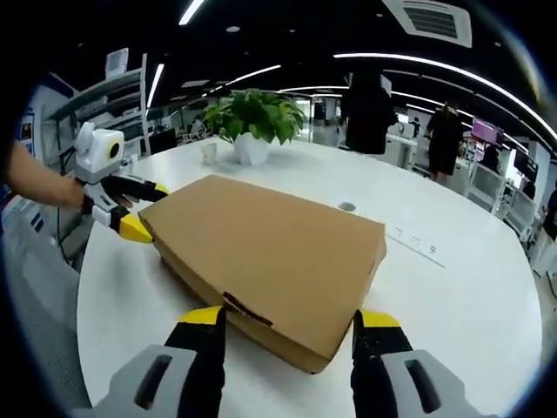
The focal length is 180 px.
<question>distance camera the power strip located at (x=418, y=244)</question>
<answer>roughly 0.290 m</answer>
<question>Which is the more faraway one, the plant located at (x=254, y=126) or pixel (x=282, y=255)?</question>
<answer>the plant located at (x=254, y=126)</answer>
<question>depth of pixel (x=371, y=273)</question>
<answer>roughly 0.126 m</answer>
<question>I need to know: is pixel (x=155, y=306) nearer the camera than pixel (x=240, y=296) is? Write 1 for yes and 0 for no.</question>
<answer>0</answer>
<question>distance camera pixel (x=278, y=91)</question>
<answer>roughly 4.918 m</answer>
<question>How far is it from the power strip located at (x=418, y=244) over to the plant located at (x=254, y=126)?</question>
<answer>roughly 0.562 m</answer>
